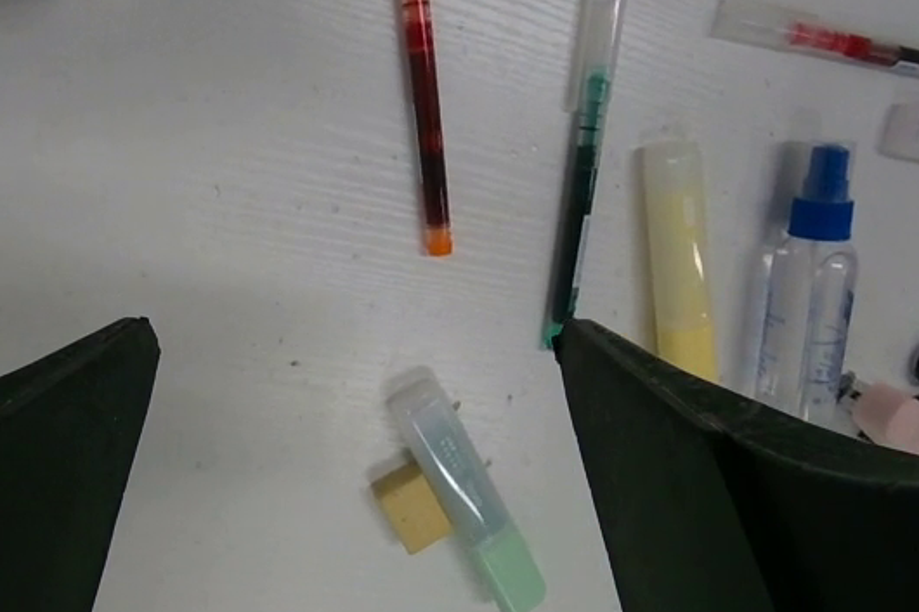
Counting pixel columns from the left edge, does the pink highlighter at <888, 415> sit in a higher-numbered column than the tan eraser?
yes

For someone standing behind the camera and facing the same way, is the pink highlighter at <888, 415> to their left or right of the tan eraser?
right

